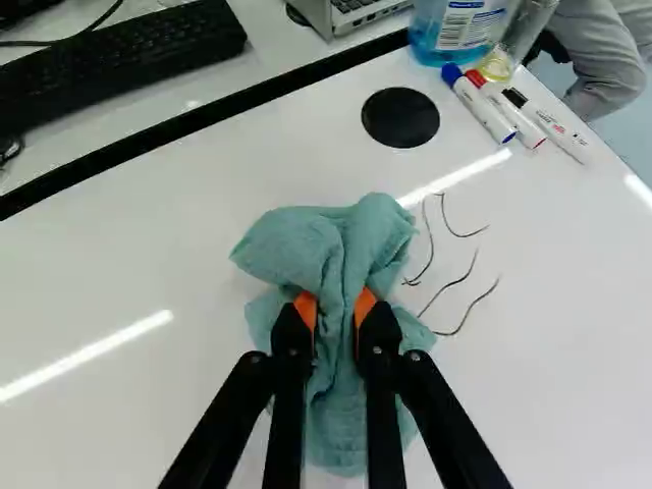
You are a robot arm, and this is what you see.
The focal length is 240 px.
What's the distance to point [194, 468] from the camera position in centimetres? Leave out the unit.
7.9

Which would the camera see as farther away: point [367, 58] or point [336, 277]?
point [367, 58]

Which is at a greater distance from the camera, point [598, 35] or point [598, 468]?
point [598, 35]

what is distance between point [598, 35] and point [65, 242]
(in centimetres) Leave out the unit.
129.6

